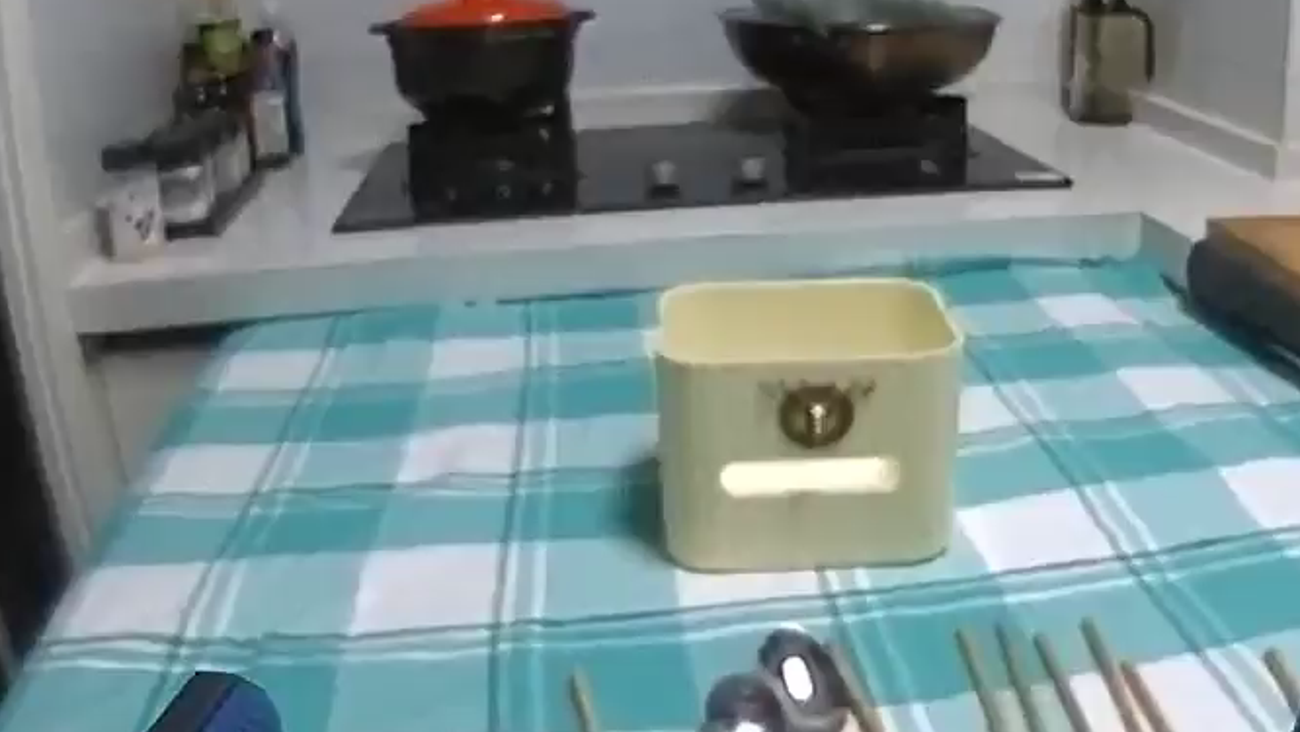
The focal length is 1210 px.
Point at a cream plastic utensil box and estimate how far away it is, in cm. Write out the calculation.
Location: (805, 403)
Endpoints: (660, 429), (955, 420)
Span in the image = sqrt((955 - 660)^2 + (429 - 420)^2) = 295 px
Actual span ≈ 15.2 cm
Distance = focal length * actual span / span in the image = 1210 * 15.2 / 295 = 62.3 cm
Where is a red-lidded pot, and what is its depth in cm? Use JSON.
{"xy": [479, 51], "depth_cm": 119.5}
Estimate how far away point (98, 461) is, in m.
1.00
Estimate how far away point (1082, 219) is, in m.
1.12
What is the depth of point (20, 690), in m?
0.51
